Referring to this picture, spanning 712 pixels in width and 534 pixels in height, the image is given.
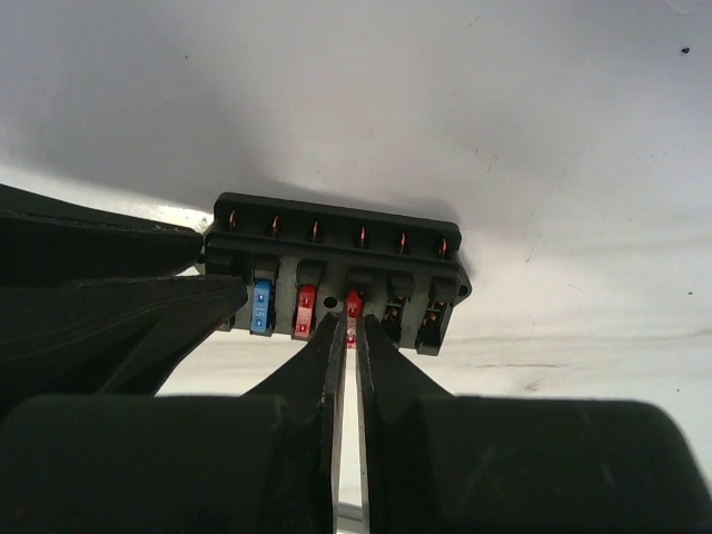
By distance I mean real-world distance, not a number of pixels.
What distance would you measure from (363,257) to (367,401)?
8.0 centimetres

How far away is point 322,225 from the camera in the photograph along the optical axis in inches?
6.08

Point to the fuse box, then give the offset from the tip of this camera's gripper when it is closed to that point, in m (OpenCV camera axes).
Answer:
(334,261), offset (-0.003, -0.021, -0.001)

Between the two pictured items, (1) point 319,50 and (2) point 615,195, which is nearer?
(1) point 319,50

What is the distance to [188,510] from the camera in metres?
0.03

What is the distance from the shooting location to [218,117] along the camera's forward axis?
150mm

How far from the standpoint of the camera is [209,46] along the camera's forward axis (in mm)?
138

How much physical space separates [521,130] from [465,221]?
3.8 cm

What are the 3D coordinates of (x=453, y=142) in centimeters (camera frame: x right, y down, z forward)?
(3.3, -4.5, 15.4)

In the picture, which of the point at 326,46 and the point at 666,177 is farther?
the point at 666,177

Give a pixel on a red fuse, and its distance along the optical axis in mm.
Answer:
(354, 303), 150 mm

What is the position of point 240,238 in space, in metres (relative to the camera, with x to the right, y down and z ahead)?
(-0.040, -0.011, 0.148)

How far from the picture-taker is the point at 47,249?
0.10m

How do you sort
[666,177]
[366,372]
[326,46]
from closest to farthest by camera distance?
1. [366,372]
2. [326,46]
3. [666,177]

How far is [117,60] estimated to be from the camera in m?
0.14

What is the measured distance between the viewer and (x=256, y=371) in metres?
0.21

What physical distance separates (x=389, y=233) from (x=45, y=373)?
10.8 cm

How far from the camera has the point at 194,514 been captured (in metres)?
0.03

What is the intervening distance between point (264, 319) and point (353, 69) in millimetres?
90
